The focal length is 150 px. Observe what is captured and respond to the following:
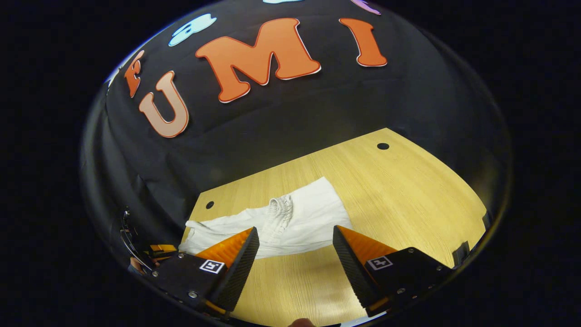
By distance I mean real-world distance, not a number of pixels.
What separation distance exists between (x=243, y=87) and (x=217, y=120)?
0.558 feet

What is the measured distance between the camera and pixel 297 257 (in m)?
0.302

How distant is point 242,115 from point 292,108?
18.5 cm

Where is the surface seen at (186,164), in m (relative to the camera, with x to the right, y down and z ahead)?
(-0.513, -0.016, 0.575)

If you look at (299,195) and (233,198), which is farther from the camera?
(233,198)

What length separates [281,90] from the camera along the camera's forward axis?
427 millimetres

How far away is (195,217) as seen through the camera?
0.591 m

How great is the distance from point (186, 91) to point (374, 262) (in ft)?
2.147

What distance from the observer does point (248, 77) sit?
1.227 ft

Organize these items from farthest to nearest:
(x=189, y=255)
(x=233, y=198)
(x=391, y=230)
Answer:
(x=233, y=198), (x=391, y=230), (x=189, y=255)

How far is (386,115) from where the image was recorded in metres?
0.534

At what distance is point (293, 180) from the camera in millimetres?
570

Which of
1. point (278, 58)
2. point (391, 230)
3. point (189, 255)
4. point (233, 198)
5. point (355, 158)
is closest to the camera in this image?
point (189, 255)

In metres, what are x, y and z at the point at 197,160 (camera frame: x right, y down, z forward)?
(-0.436, -0.037, 0.571)

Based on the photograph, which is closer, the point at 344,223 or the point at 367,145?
the point at 344,223

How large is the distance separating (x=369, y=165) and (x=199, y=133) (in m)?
0.675

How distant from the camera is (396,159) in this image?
432mm

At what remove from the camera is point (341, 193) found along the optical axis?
0.431 metres

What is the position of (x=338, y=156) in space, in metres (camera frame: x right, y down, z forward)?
(0.193, -0.050, 0.576)

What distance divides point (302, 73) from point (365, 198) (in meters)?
0.491

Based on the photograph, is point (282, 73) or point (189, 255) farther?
point (282, 73)

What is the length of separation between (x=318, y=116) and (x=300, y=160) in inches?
9.41

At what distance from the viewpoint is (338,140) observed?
620 mm
